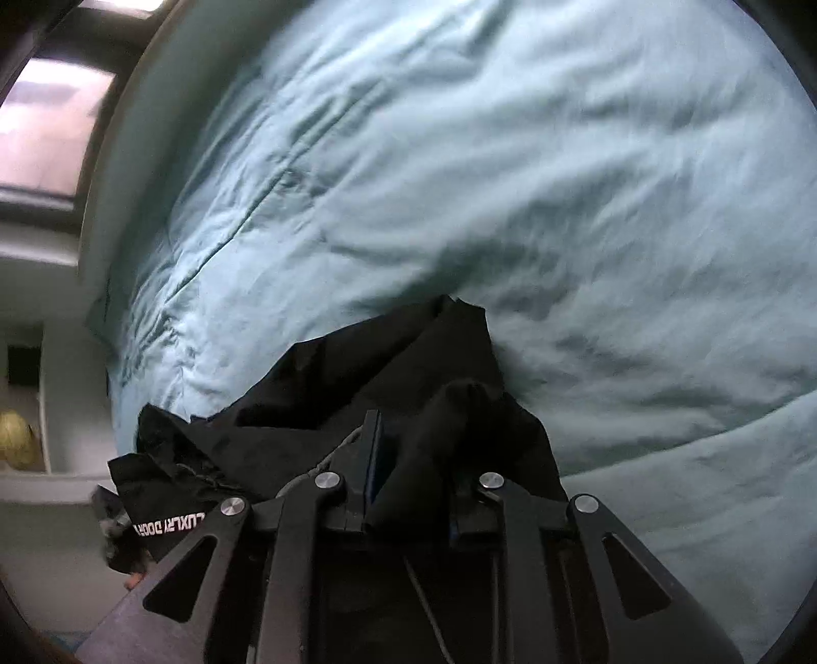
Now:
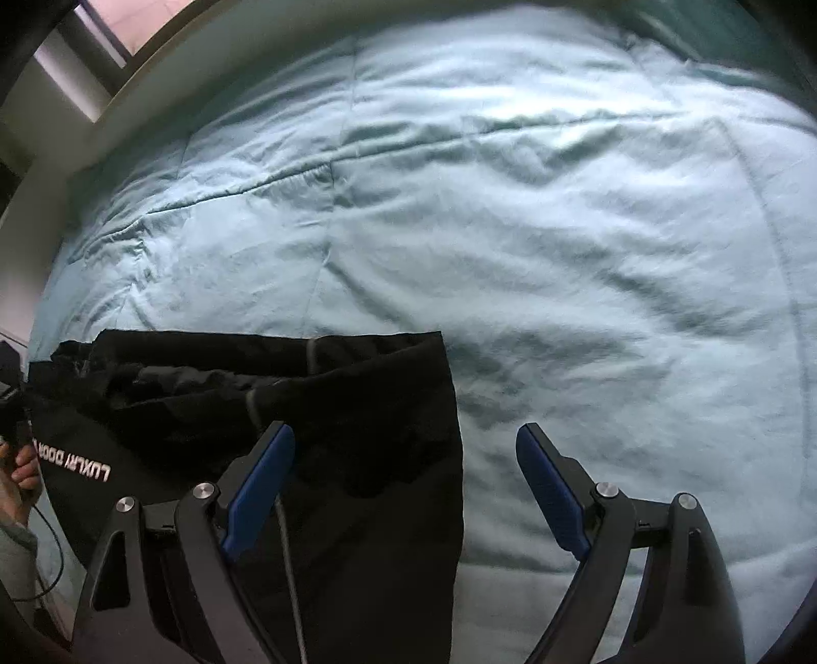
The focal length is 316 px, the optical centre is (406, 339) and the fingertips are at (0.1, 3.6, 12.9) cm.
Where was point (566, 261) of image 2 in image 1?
[534, 122]
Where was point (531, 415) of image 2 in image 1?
[580, 282]
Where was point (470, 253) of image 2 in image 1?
[443, 164]
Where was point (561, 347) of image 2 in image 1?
[572, 200]
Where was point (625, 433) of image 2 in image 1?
[683, 256]
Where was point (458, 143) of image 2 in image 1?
[384, 85]
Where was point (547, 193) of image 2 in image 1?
[483, 77]
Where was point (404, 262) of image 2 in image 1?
[391, 207]
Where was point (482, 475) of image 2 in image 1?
[562, 367]
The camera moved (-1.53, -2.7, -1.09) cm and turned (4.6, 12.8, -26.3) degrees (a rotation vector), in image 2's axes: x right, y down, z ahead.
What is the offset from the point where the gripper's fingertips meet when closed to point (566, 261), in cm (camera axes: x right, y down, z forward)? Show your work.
In image 1: (534, 122)
Lens distortion: too large to triangulate
Depth ≈ 17.9 cm
Right of the camera ≈ 10.3 cm
Down from the camera ≈ -5.0 cm
Offset = (right, down, depth) - fingertips = (10.3, -5.0, 17.9) - (0.1, 3.6, 12.9) = (10.2, -8.6, 5.0) cm
Would the fingertips close on that exact spot? no
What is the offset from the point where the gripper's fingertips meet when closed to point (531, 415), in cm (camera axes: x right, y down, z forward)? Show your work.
In image 1: (580, 282)
Lens distortion: too large to triangulate
Depth ≈ 16.8 cm
Right of the camera ≈ 7.2 cm
Down from the camera ≈ 4.4 cm
Offset = (right, down, depth) - fingertips = (7.2, 4.4, 16.8) - (0.1, 3.6, 12.9) = (7.1, 0.8, 3.9) cm
Would the fingertips close on that exact spot? no
